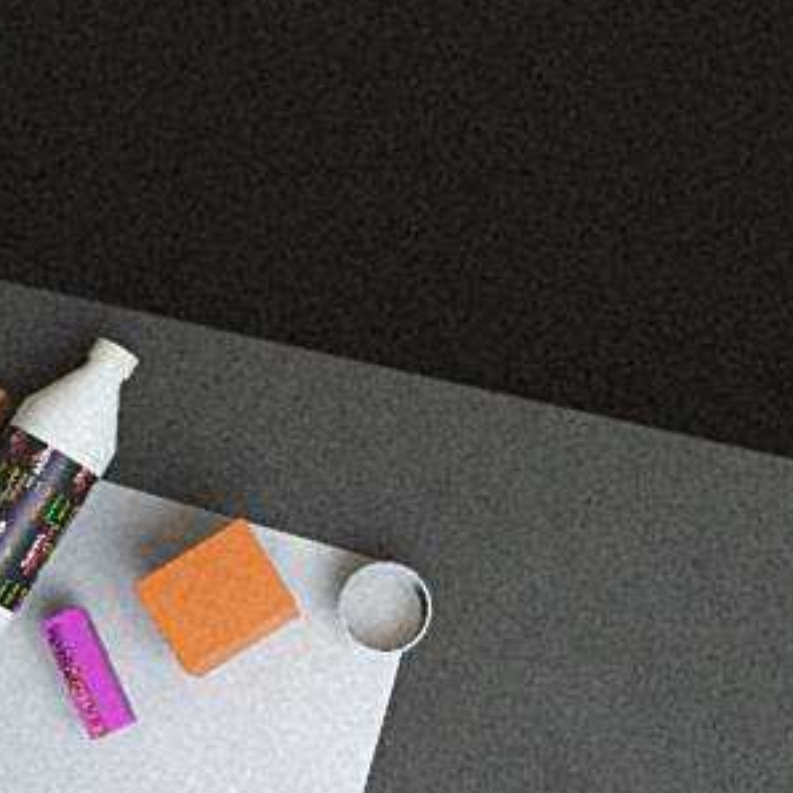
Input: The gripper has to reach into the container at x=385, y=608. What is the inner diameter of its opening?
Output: ~5.5 centimeters
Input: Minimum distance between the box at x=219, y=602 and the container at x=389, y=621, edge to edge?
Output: ~2.5 centimeters
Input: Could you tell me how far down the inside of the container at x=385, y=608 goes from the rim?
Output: ~3.5 centimeters
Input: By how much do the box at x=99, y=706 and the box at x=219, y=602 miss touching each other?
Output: ~4.0 centimeters
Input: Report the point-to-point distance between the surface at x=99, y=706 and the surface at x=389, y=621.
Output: ~19.3 centimeters
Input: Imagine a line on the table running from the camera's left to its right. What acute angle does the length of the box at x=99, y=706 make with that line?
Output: ~64°
